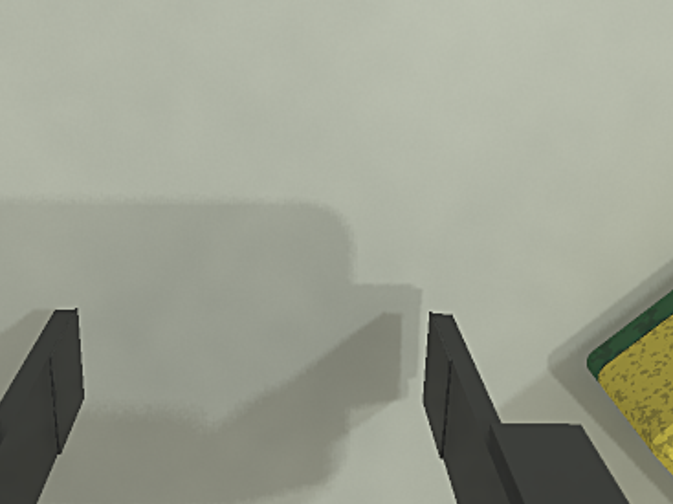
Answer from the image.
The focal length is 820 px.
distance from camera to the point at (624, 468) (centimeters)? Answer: The depth is 19.9 centimeters.
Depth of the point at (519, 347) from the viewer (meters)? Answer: Approximately 0.187 meters.
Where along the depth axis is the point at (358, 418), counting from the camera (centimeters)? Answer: Estimated at 19.0 centimeters.
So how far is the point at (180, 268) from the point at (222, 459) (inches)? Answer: ~1.9 inches
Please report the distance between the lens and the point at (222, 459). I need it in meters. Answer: 0.191 meters from the camera.
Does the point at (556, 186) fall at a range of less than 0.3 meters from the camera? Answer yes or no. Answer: yes
